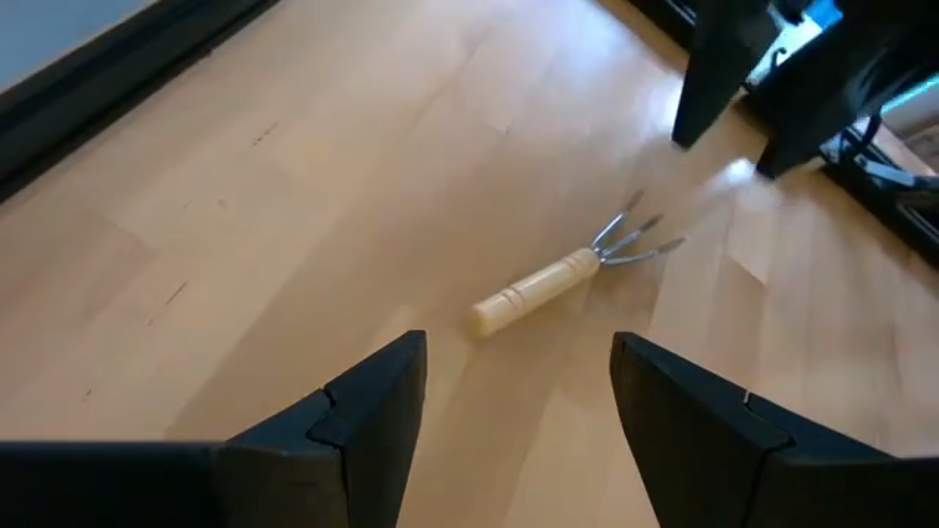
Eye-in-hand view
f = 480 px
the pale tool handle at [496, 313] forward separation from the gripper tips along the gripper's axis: 12 centimeters
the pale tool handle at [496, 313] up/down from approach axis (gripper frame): 5 centimeters down
